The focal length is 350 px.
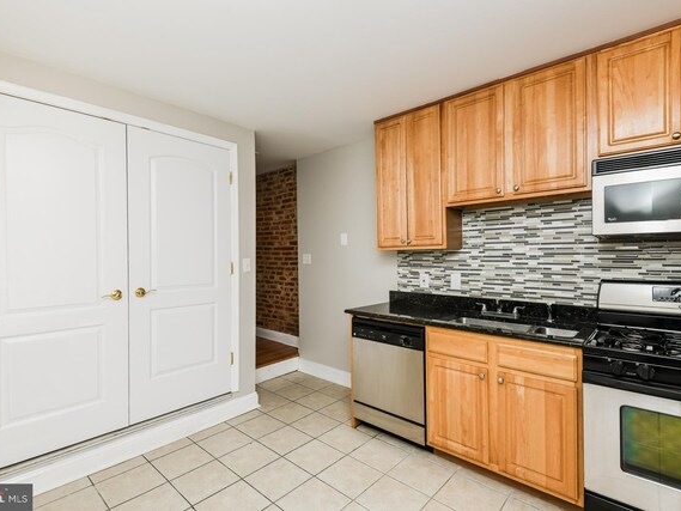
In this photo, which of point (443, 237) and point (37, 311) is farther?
point (443, 237)

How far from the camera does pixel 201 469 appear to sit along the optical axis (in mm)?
2220

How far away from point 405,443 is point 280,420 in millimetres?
1013

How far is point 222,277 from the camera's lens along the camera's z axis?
9.65 feet

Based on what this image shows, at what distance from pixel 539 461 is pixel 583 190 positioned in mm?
1499

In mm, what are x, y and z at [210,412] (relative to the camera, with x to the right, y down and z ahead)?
(-1038, 1244, 2789)

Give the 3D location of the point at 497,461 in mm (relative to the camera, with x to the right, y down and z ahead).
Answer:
(892, 1174, 2042)

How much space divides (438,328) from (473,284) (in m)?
0.68

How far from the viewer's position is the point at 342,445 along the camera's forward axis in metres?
2.51

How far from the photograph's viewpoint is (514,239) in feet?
8.36

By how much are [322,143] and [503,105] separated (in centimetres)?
176

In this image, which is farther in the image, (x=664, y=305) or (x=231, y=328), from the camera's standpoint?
(x=231, y=328)

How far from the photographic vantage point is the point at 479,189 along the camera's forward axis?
2411mm

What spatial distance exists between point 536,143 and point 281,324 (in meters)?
3.48

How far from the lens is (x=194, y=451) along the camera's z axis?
7.97ft

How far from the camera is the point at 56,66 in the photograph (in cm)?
207

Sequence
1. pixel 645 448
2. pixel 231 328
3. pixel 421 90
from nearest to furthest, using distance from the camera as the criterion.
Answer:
1. pixel 645 448
2. pixel 421 90
3. pixel 231 328

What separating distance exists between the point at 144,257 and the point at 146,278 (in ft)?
0.48

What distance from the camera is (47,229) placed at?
2060 millimetres

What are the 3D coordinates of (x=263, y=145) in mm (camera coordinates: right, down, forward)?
(-787, -1126, 3608)

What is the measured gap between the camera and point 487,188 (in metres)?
2.37

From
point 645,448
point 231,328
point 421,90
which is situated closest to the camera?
point 645,448

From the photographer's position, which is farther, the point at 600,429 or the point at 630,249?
the point at 630,249
